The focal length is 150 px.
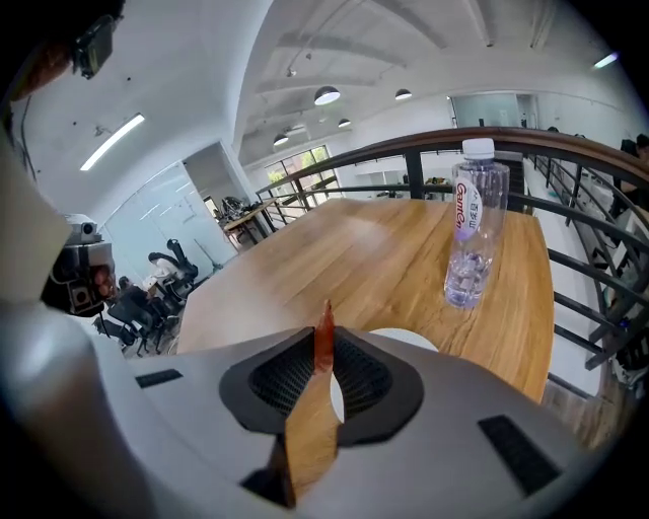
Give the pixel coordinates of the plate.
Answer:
(408, 340)

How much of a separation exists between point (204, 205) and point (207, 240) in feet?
2.366

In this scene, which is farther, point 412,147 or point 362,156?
point 362,156

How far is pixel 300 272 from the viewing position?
0.429 m

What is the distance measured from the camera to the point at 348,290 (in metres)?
0.312

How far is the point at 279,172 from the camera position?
5.743m

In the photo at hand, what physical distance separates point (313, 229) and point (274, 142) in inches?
198.22

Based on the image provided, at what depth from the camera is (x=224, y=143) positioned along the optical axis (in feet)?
7.323

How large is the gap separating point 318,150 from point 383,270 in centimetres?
749.5

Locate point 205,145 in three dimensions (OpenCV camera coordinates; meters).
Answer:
(-2.253, -2.032, 2.060)

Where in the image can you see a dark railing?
(568, 264)

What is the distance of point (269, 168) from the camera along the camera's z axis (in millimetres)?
5449

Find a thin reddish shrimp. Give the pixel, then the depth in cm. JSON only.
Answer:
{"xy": [325, 342], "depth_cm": 9.7}

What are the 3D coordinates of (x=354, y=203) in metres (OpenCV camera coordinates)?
(0.137, -0.243, 0.707)

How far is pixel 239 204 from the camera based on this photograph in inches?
83.35

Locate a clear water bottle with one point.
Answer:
[474,227]

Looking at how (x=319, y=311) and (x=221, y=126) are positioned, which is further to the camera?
(x=221, y=126)

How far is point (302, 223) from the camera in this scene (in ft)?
2.452

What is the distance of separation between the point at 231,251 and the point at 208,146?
221.2 cm

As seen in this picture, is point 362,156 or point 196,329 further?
point 362,156

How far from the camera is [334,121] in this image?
4812 mm
